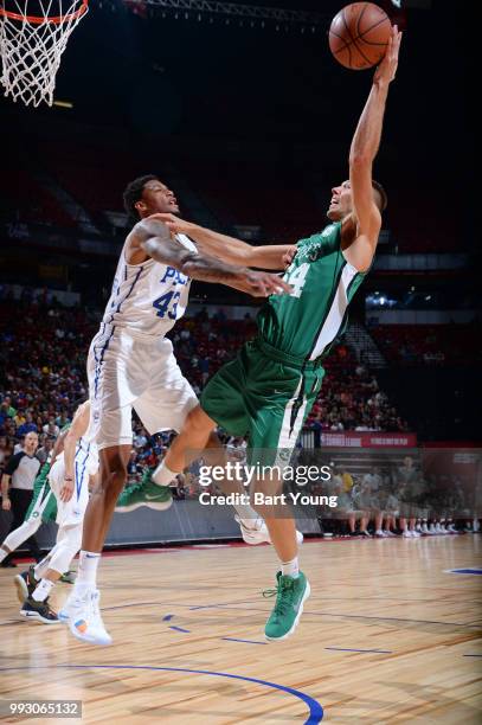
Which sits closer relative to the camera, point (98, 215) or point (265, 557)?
point (265, 557)

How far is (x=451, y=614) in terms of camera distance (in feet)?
21.2

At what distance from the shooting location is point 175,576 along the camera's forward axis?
8.89 meters

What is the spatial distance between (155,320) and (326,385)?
16027 millimetres

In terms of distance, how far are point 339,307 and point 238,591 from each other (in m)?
4.38

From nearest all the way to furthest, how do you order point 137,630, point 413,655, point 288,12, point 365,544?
point 413,655
point 137,630
point 365,544
point 288,12

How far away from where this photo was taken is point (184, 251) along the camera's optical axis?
3.86m

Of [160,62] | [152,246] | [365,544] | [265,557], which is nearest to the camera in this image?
[152,246]

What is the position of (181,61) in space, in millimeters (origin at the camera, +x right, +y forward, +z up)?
(-1664, 23719, 8469)

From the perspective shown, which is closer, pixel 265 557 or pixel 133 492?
pixel 133 492

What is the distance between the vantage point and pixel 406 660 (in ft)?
15.2

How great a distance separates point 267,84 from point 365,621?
69.7 feet

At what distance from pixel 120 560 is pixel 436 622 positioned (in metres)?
5.28

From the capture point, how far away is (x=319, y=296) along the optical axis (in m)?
4.12

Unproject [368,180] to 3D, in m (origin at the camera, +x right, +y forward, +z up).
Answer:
(0.58, 3.82, 0.82)

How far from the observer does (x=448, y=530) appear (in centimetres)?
1739

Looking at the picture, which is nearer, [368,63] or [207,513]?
[368,63]

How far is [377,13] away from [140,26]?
63.3ft

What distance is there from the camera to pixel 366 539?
48.7 feet

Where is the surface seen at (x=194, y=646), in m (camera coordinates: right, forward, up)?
(-0.28, 5.10, -1.71)

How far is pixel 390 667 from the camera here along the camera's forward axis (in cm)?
444

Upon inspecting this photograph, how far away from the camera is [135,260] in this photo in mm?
4625

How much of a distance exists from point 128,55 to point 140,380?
20.8 m
